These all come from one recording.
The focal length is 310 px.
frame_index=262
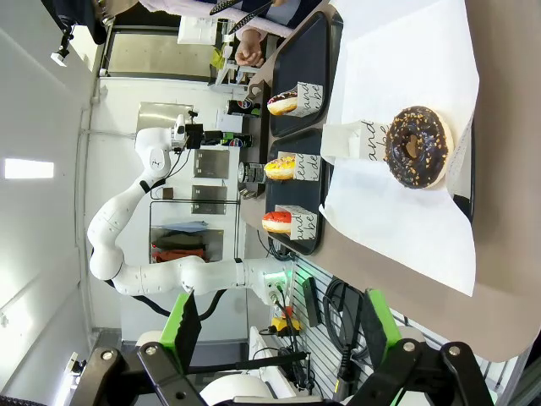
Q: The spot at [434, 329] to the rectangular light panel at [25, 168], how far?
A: Estimated: 7.4 ft.
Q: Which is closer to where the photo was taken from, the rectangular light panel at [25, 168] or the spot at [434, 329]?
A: That would be the spot at [434, 329].
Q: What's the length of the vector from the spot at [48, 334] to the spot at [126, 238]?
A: ~4.3 ft
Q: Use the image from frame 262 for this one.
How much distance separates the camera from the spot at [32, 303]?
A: Somewhere near 5.2 ft.
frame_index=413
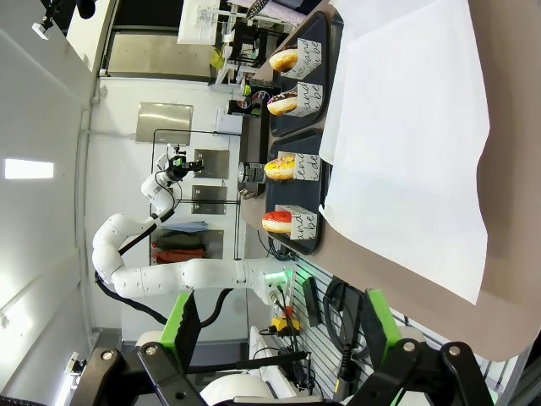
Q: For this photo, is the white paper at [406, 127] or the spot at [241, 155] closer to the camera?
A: The white paper at [406, 127], by the look of it.
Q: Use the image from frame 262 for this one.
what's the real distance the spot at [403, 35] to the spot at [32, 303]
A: I get 7.9 ft.
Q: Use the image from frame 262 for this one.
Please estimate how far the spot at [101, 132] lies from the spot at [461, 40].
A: About 10.2 ft, straight-line.
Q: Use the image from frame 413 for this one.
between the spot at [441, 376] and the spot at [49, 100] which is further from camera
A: The spot at [49, 100] is the farther one.
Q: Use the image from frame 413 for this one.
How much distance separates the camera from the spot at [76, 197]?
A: Roughly 8.1 ft from the viewpoint.
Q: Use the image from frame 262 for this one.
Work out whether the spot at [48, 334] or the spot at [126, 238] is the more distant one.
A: The spot at [126, 238], by depth.
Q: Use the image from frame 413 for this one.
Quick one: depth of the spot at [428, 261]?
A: 1.0 ft or so.
